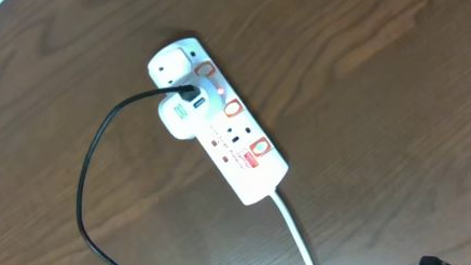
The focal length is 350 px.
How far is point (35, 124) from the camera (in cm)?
46.8
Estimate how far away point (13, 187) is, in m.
0.480
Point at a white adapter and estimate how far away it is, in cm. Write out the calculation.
Position in the image: (207, 114)
Endpoints: (158, 51), (265, 196)
Size in pixels = sqrt((265 - 158)**2 + (196 - 51)**2) = 180 px
Physical size ~ 20.7 cm
Distance = focal length * physical size / size in pixels = 350 * 20.7 / 180 = 40.2 cm
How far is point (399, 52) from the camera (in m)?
0.380
